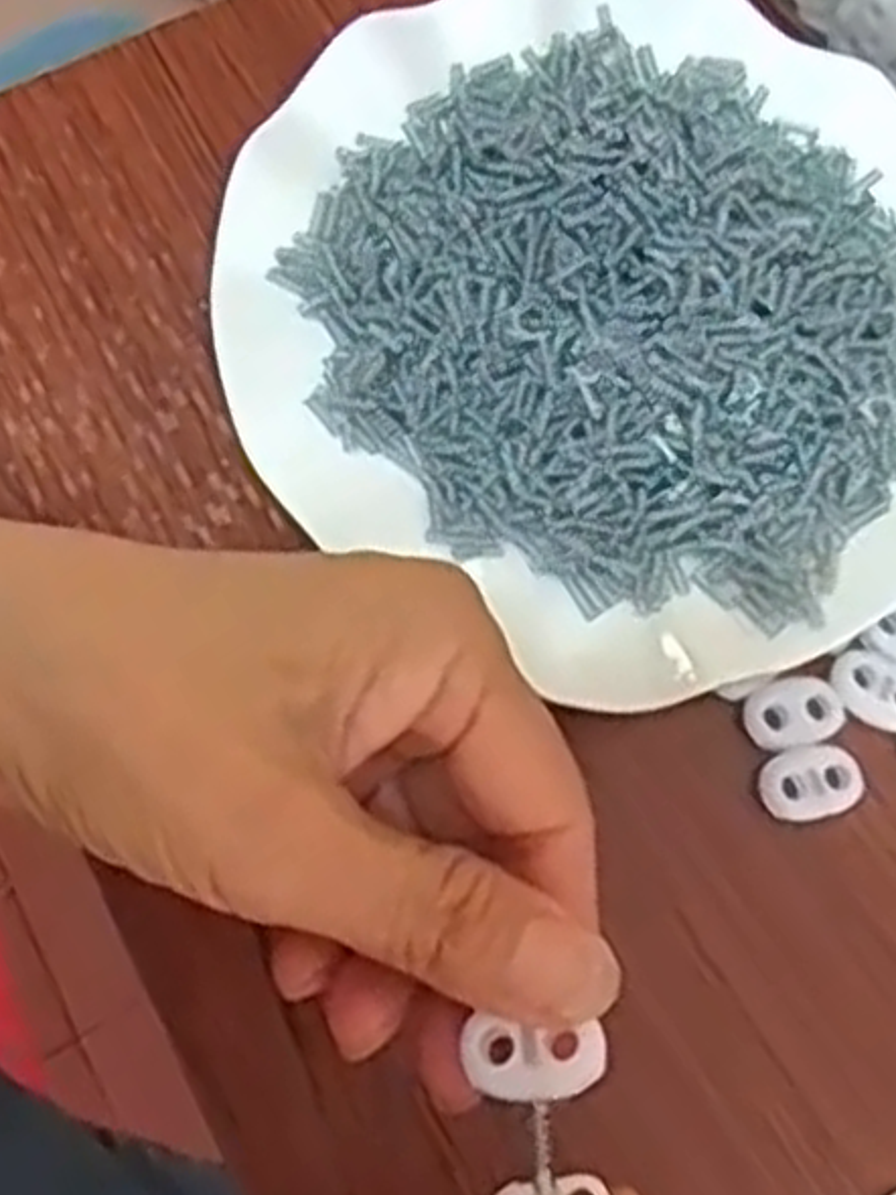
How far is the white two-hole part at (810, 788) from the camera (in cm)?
31.5
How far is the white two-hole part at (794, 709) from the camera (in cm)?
32.1
